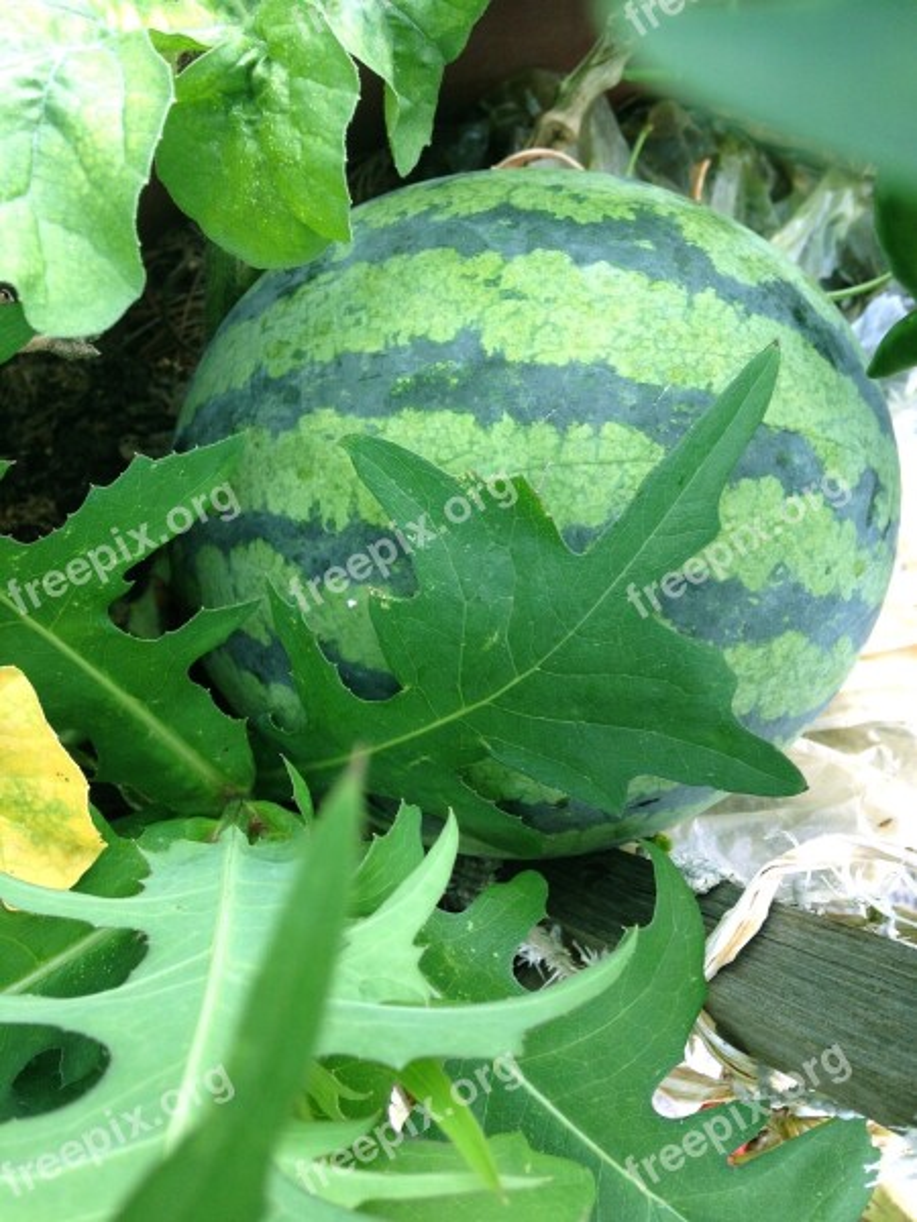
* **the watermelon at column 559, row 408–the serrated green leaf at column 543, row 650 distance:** 7.9 cm
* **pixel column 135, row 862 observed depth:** 65.2 cm
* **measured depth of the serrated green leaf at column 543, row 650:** 64.5 cm
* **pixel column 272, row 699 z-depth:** 72.1 cm
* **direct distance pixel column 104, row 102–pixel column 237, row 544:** 17.6 cm
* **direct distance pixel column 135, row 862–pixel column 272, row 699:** 9.3 cm
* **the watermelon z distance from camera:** 64.9 cm
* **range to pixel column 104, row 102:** 57.8 cm
